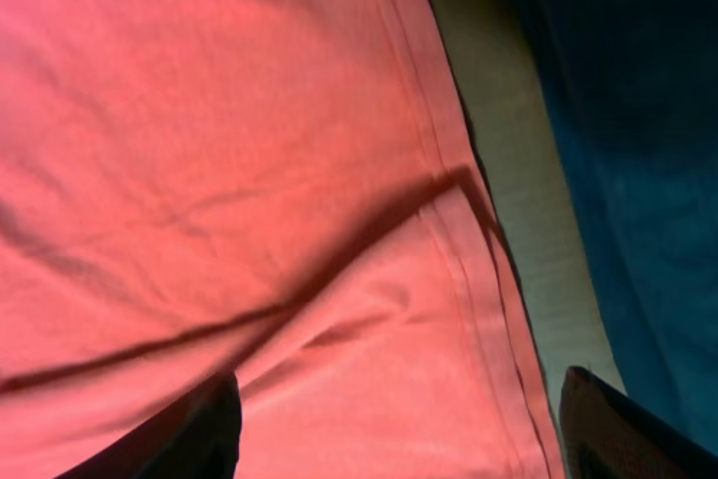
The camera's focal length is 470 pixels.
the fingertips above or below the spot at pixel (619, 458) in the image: above
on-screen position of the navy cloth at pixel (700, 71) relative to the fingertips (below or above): above
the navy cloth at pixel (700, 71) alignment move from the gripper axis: right by 3.7 inches / up by 2.3 inches
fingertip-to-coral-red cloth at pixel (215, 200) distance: 5.9 inches
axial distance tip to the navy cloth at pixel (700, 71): 3.2 inches
